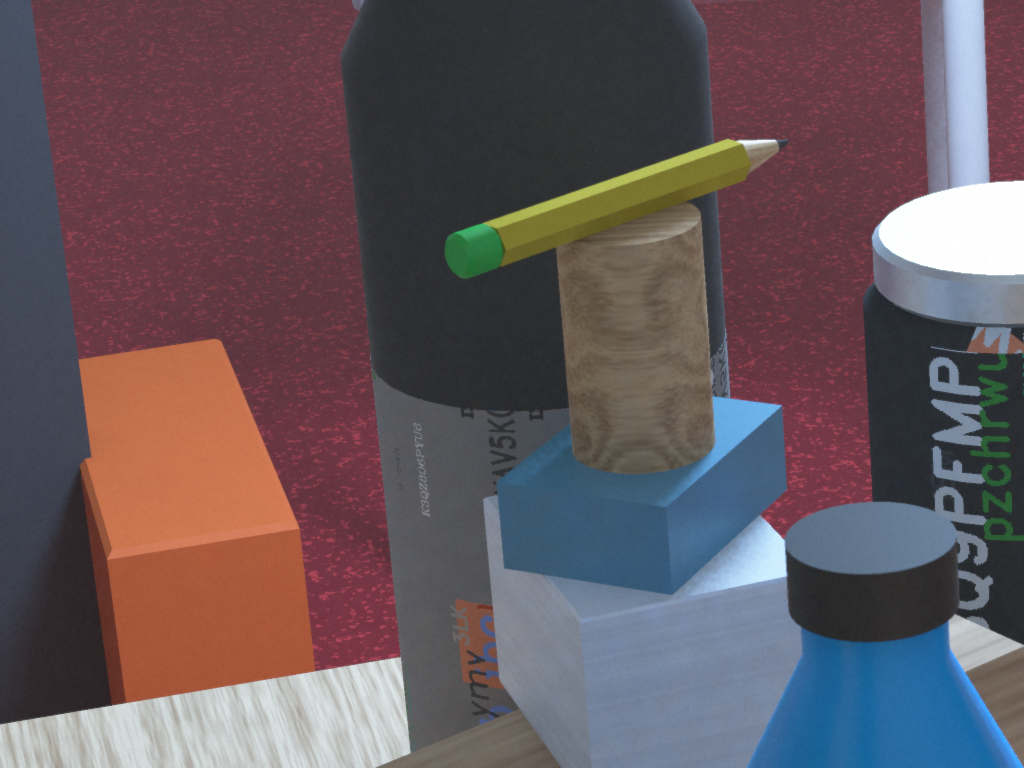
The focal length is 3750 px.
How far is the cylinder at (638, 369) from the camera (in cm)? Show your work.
Actual span ≈ 5.6 cm
Edges: (627, 222), (647, 472)
Span in the image = √((647 − 627)² + (472 − 222)²) = 251 px
Depth = focal length × actual span ÷ span in the image = 3750 × 5.6 ÷ 251 = 83.7 cm
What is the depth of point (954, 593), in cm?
65.1
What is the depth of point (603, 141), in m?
0.865
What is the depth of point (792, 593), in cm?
65.3
